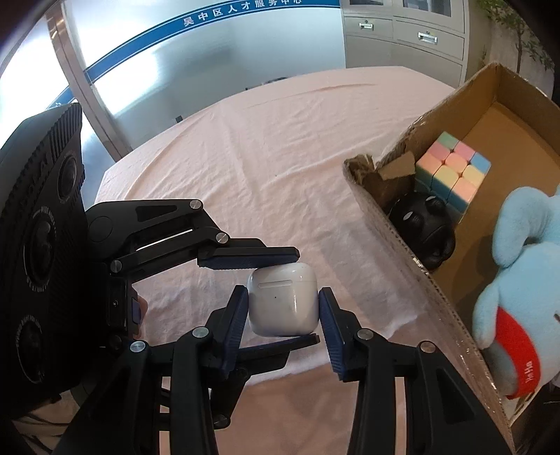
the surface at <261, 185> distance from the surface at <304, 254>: 4 in
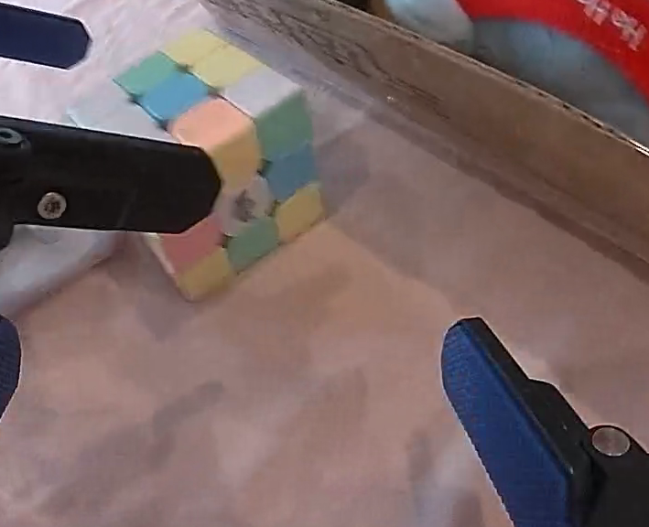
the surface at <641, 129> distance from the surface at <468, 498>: 4 in
